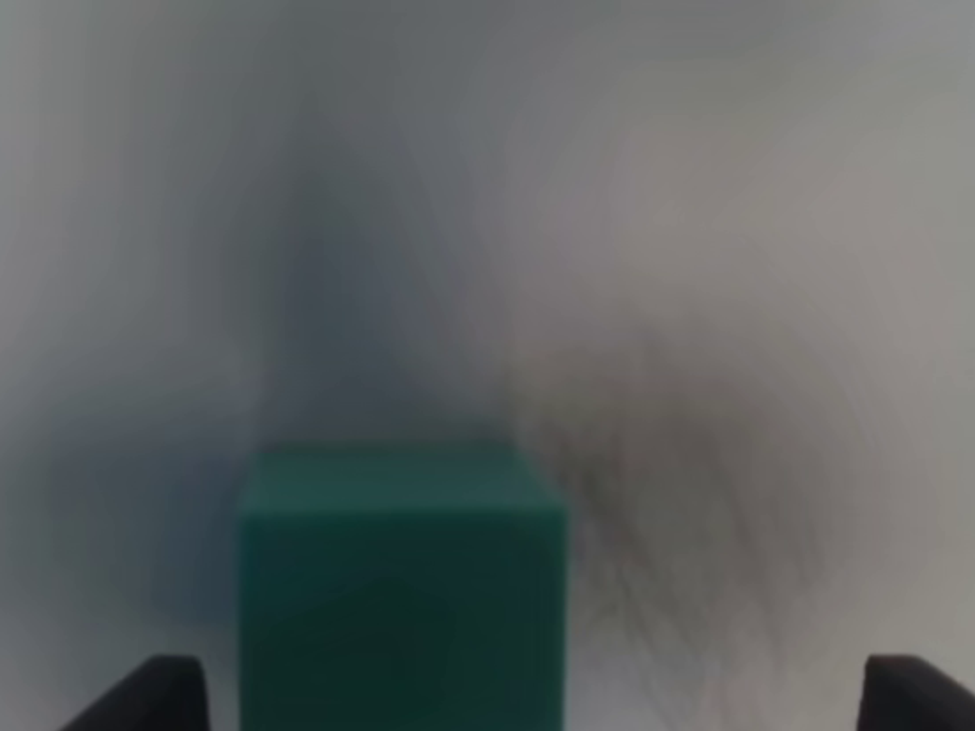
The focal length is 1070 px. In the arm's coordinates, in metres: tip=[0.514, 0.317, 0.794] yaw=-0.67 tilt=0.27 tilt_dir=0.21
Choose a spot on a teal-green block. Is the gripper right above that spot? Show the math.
Teal-green block: pixel (404, 570)
Going straight down, the gripper lands at: (525, 655)
Gap right in the picture ≈ -0.016 m
Gap up in the picture ≈ 0.012 m
Picture right, in the arm's axes = (cos(yaw), sin(yaw)) = (cos(-0.67), sin(-0.67)) = (0.784, -0.621)
Picture up, in the arm's axes = (-sin(yaw), cos(yaw)) = (0.621, 0.784)
Move = gap right × picture right + gap up × picture up = -0.016 × (0.784, -0.621) + 0.012 × (0.621, 0.784) = (-0.005, 0.019) m
Target = tip + move = (0.514, 0.317) + (-0.005, 0.019) = (0.509, 0.336) m
Distance to move = √((-0.005)² + 0.019²) = 0.01965 m
Lined up (within 0.02 m)? 0.01965 < 0.02, so yes
